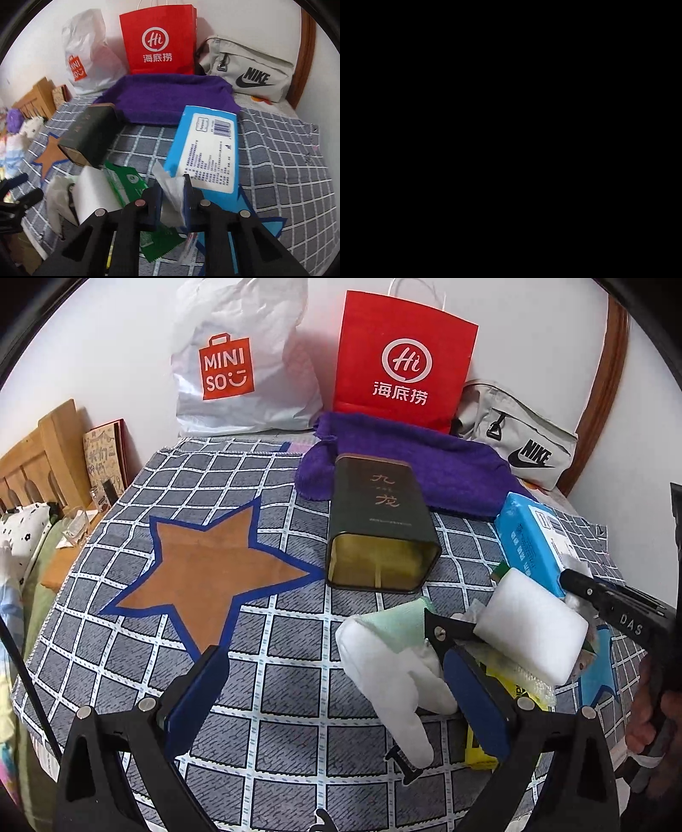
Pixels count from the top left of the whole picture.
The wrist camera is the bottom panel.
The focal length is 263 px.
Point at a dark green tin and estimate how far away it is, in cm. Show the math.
Pixel: (380, 517)
Endpoints: (328, 520), (435, 529)
Apparent span = √((435 − 328)² + (529 − 520)²) = 107 px
Actual span ≈ 7.7 cm
Depth = focal length × actual span ÷ apparent span = 263 × 7.7 ÷ 107 = 18.9 cm
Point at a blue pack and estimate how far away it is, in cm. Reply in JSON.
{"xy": [529, 543], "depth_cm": 22.4}
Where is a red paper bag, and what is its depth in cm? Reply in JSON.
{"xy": [400, 359], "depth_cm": 31.5}
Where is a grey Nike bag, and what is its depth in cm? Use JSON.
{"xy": [520, 440], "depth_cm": 38.2}
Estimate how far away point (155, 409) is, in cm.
42.9
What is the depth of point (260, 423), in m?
0.349
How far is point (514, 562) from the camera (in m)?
0.253
